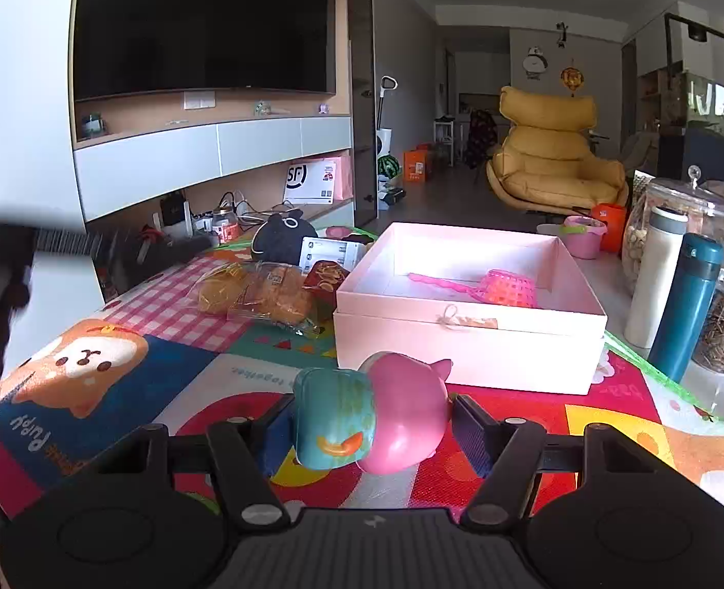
Operator: What is the depth value of the open pink box at <468, 334> (centimeters)?
Robot: The open pink box at <468, 334> sits 25 cm from the camera.
Operator: Out of the white flask at <653, 271> and the teal flask at <689, 302>, which one is the farther away?
Robot: Between the white flask at <653, 271> and the teal flask at <689, 302>, the one lying at greater depth is the white flask.
Operator: What's the 3D distance the open pink box at <468, 334> to the black plush at <283, 235> (centimeters)?
Robot: The vector from the open pink box at <468, 334> to the black plush at <283, 235> has a length of 27 cm.
Operator: whats closer to the camera the pink sieve at <509, 288> or the spot at pixel <671, 234>
Robot: Comparing how far the pink sieve at <509, 288> and the spot at pixel <671, 234> are from the camera, the nearer is the pink sieve at <509, 288>.
Operator: From where this photo was taken, how far away is the black plush at <283, 235> (centimeters)?
Robot: The depth of the black plush at <283, 235> is 45 cm.
